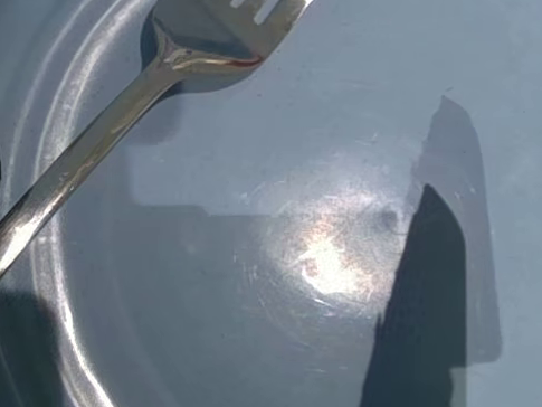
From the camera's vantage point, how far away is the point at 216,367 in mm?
143

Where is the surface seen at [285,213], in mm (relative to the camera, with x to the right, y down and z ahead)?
(3, 2, 151)

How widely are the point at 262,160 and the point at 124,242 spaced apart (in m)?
0.033

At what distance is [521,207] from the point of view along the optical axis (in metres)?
0.160

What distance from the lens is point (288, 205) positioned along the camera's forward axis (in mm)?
151

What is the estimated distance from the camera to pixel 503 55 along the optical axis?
6.51 inches

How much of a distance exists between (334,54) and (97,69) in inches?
2.01

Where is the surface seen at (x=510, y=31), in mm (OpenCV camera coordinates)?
(53, -39, 166)

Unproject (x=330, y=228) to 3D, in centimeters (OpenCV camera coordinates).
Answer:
(1.2, 0.5, 15.2)

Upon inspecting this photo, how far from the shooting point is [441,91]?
0.162 meters

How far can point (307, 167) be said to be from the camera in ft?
0.503

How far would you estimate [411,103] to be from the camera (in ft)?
0.525

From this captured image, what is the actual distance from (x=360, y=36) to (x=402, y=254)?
0.158ft

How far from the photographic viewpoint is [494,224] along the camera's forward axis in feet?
0.520

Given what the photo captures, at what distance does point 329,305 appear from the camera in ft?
0.489

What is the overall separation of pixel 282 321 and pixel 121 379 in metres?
0.034
